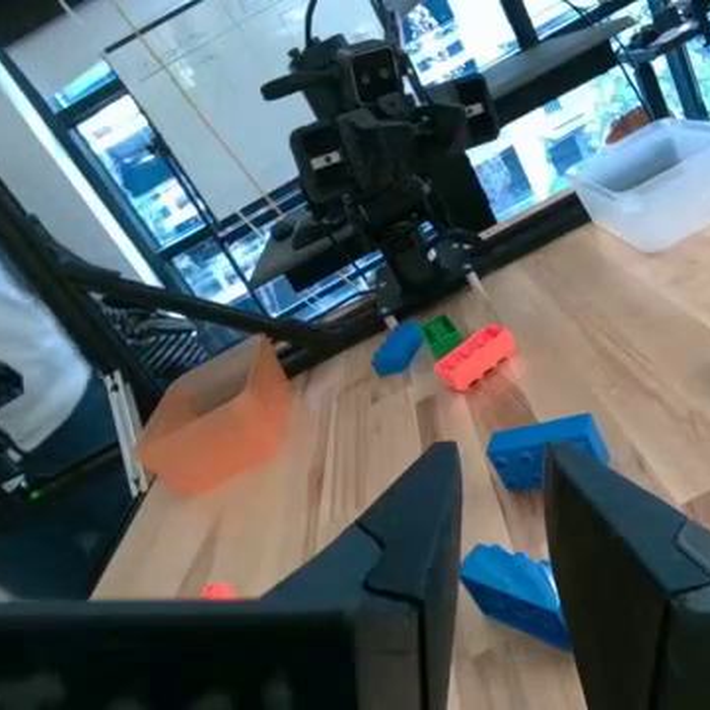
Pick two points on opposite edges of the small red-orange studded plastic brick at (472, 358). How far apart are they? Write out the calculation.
True size ≈ 6.7 cm
Edge pixels: (445, 379), (509, 332)
Size in pixels = √((509 - 445)² + (379 - 332)²) = 79 px
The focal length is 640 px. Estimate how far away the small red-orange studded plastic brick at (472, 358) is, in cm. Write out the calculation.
Depth = focal length × true size / size in pixels = 640 × 6.7 / 79 = 54.3 cm
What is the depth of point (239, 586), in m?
0.44
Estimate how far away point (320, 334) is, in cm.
75.9
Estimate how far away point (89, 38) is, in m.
3.02
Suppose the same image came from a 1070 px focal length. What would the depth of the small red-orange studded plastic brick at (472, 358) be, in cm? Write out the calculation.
Depth = focal length × true size / size in pixels = 1070 × 6.7 / 79 = 90.7 cm
